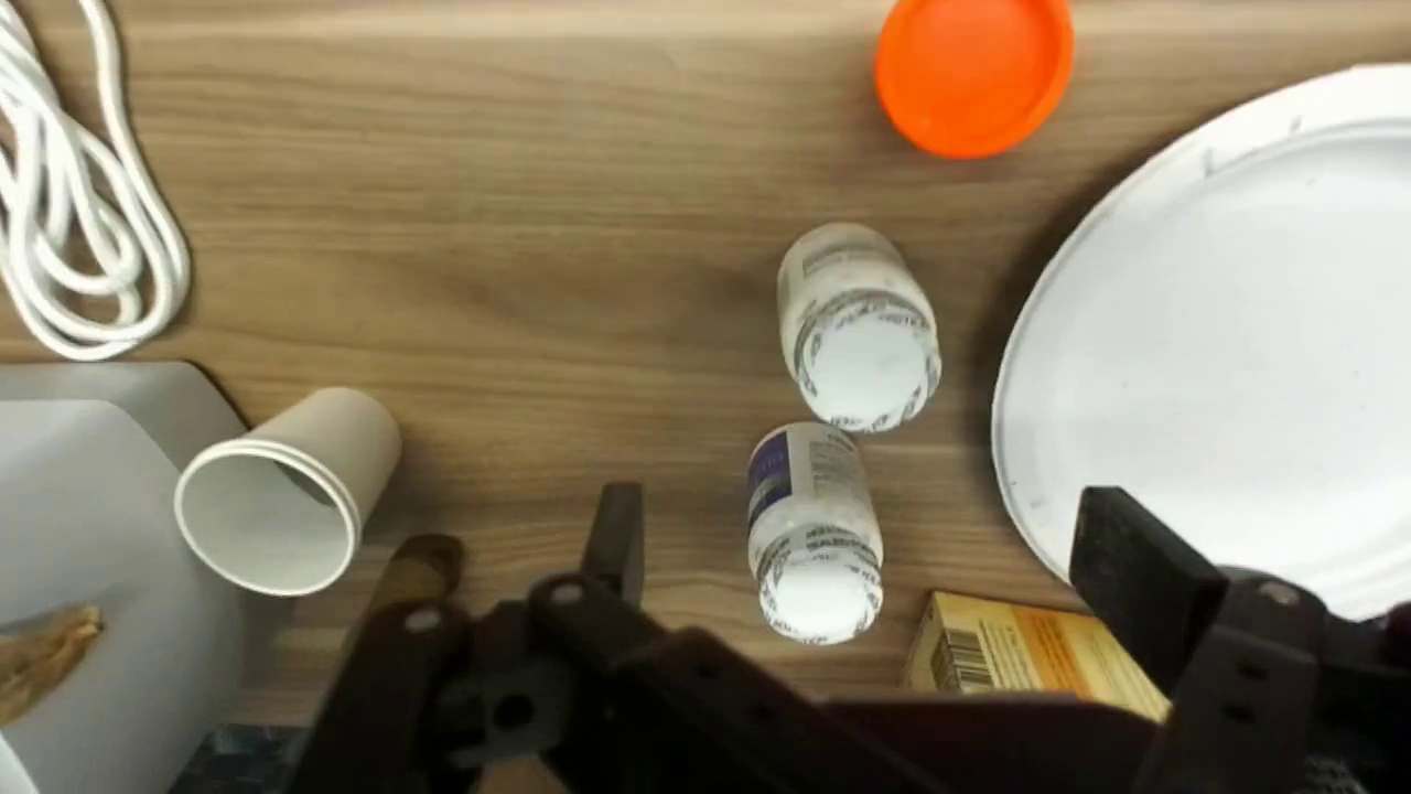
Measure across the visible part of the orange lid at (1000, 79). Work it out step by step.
True size ≈ 5.0 cm
Edges: (876, 79), (1067, 79)
Size in pixels = 1067 - 876 = 191 px
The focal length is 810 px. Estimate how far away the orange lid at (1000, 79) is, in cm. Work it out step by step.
Distance from the camera = focal length × true size / size in pixels = 810 × 5.0 / 191 = 21.2 cm
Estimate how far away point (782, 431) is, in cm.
31.7
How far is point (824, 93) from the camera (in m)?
0.271
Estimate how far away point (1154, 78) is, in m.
0.264
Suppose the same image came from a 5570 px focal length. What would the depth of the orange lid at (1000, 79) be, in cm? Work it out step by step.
Distance from the camera = focal length × true size / size in pixels = 5570 × 5.0 / 191 = 145.8 cm
